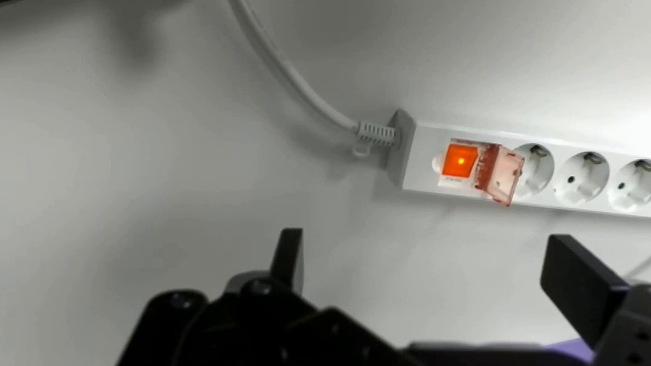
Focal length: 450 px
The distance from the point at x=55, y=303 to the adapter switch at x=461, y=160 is 320 millimetres.
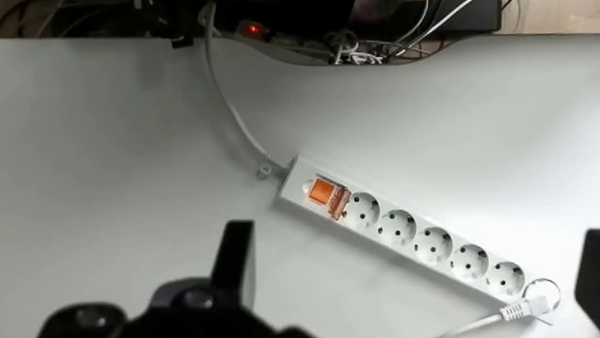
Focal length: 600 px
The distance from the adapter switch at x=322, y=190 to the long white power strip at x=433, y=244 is 133 millimetres.
